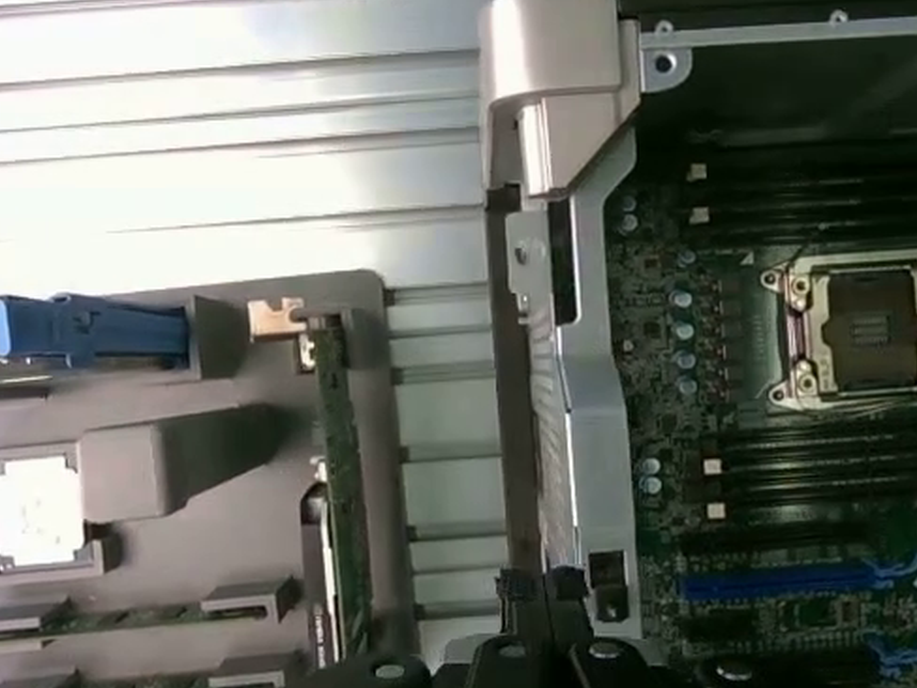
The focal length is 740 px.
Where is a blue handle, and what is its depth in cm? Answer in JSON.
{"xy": [83, 331], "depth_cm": 24.2}
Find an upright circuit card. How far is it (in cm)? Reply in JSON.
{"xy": [339, 489], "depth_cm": 29.7}
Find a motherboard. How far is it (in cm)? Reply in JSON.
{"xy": [835, 452], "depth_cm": 35.4}
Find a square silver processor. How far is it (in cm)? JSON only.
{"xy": [38, 512], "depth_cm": 34.7}
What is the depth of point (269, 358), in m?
0.362
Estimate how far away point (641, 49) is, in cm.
20.8
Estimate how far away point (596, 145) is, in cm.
20.9
